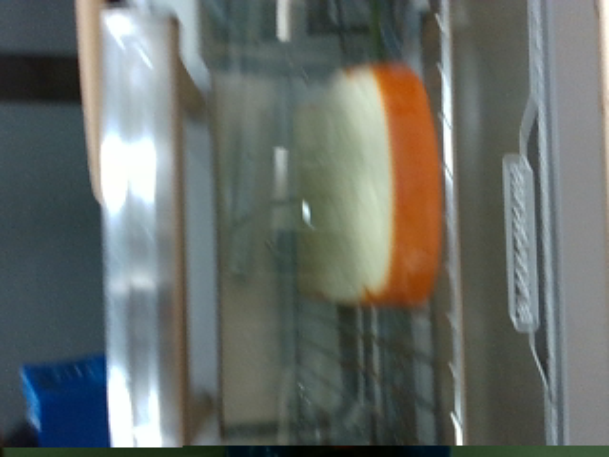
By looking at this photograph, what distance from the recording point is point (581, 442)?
0.232 metres

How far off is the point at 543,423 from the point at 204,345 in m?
0.142

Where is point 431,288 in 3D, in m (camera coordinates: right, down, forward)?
(0.047, 0.024, 0.233)

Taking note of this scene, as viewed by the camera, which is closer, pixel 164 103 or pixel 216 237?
pixel 164 103

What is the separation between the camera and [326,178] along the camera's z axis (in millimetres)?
286

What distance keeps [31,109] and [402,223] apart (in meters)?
0.339

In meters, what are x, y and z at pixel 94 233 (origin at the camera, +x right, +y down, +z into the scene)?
(-0.195, 0.005, 0.517)

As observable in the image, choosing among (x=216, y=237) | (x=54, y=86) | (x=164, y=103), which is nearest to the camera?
(x=164, y=103)

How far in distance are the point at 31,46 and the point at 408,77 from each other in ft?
0.859

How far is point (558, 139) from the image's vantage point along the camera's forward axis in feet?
0.779

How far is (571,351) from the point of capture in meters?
0.234

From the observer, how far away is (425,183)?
22.2 cm

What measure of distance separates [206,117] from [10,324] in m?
0.402

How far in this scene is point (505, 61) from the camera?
0.796 ft

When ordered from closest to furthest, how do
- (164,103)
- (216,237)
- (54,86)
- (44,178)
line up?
1. (164,103)
2. (216,237)
3. (54,86)
4. (44,178)

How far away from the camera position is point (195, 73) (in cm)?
21.0

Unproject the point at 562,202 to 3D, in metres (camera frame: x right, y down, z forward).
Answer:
(0.100, -0.010, 0.236)

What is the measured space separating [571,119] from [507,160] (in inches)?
1.17

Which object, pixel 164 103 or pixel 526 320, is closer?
pixel 164 103

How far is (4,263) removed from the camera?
0.500 m

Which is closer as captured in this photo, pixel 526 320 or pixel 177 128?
pixel 177 128

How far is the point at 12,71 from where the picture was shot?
373mm

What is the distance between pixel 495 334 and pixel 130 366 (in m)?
0.146
